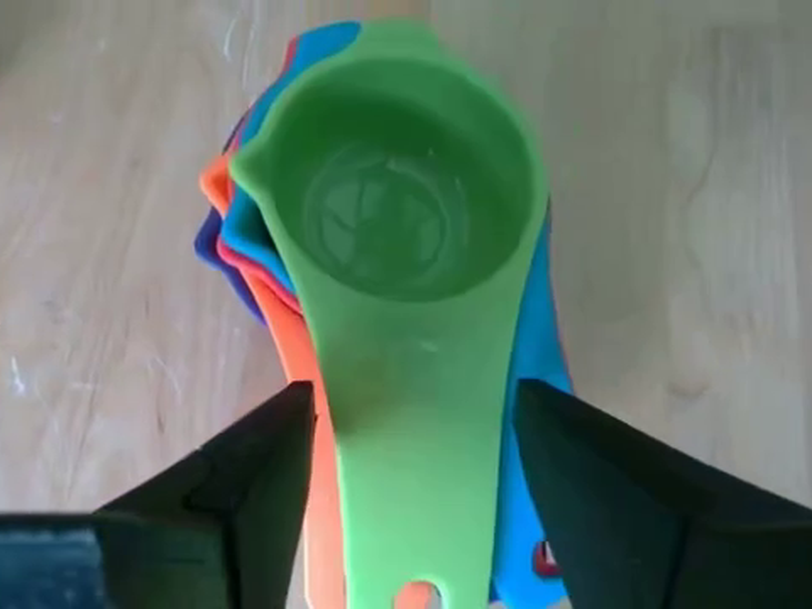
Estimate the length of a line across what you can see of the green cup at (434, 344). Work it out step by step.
Actual span: about 11.7 cm
Edge pixels: (353, 44), (492, 555)
Span in the image = sqrt((492 - 353)^2 + (555 - 44)^2) = 530 px
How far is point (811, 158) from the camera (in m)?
0.20
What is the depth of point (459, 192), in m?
0.13
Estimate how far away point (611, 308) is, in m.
0.19
